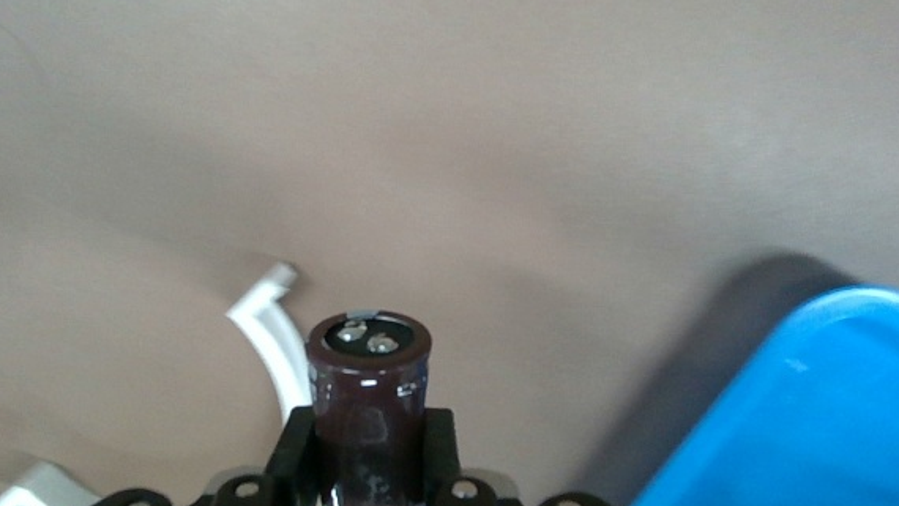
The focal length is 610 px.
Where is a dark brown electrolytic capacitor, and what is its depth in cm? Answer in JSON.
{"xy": [366, 357], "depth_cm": 13.8}
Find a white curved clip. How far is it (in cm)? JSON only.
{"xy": [257, 314], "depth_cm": 26.5}
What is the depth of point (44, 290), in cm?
29.2
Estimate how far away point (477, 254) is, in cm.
27.8
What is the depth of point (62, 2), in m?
0.26
